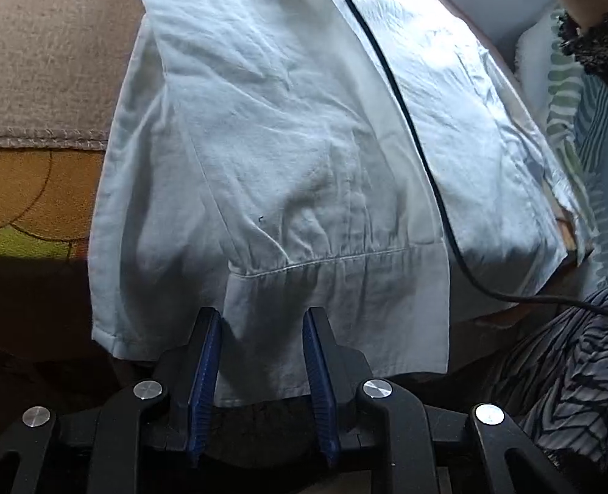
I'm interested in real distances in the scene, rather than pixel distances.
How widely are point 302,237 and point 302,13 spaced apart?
14.2 centimetres

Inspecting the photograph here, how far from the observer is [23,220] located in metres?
0.085

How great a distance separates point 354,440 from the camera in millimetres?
70

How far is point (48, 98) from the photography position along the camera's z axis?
98 millimetres

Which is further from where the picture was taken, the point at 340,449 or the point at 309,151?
the point at 309,151

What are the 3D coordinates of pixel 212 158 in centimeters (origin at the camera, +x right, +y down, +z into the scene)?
(-3.1, -3.0, 12.3)

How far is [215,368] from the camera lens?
0.317 ft

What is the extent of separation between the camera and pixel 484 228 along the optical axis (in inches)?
9.12

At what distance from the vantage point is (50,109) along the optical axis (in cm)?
9.8

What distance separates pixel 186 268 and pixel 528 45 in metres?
1.102

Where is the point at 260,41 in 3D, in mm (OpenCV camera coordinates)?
(-19, -97, 159)

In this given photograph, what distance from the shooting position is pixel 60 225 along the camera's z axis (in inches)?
3.64

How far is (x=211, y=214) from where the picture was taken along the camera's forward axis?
116 millimetres

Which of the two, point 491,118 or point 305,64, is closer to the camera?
point 305,64

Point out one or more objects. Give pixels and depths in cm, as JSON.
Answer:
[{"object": "white garment", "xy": [300, 122], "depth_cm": 15.3}]

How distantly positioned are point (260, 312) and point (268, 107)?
82 mm

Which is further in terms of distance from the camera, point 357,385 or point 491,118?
point 491,118

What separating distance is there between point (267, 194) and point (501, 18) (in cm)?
103.6
